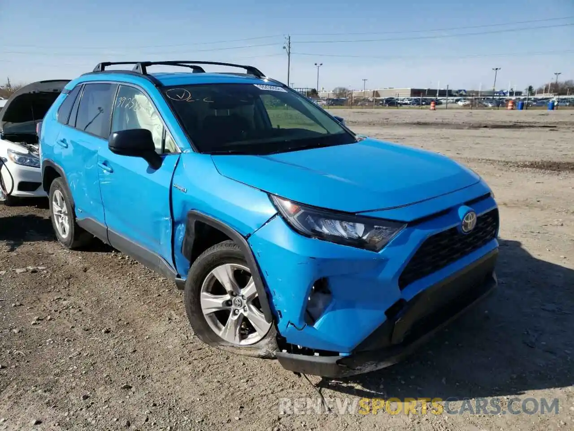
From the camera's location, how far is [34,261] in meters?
5.01

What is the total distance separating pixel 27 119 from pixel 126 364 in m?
6.00

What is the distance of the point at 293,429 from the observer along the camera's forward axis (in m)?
2.54

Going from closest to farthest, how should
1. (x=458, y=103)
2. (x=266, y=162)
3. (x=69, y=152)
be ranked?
(x=266, y=162) < (x=69, y=152) < (x=458, y=103)

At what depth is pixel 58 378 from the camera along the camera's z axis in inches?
117

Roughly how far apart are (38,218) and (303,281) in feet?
18.4

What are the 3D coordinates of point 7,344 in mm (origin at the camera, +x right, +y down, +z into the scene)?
(-2020, 928, 3381)

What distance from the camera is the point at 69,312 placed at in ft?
12.7

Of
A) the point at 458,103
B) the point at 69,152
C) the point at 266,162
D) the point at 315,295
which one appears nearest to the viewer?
the point at 315,295

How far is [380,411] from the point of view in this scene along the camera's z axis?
268 centimetres

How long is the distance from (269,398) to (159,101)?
2.27 meters

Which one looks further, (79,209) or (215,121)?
(79,209)

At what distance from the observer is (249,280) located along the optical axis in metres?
2.86

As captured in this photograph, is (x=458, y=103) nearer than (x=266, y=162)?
No

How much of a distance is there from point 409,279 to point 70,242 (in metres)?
4.03

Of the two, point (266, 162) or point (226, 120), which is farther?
point (226, 120)

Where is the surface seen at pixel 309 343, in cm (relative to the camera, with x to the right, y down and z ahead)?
(12, 69, 251)

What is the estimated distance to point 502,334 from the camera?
135 inches

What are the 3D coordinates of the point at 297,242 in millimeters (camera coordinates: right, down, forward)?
(52, 140, 2420)

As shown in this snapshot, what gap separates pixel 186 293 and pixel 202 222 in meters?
0.52

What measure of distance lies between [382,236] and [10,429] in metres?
2.25

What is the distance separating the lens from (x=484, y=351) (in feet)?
10.5

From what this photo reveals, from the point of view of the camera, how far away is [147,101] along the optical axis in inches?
146
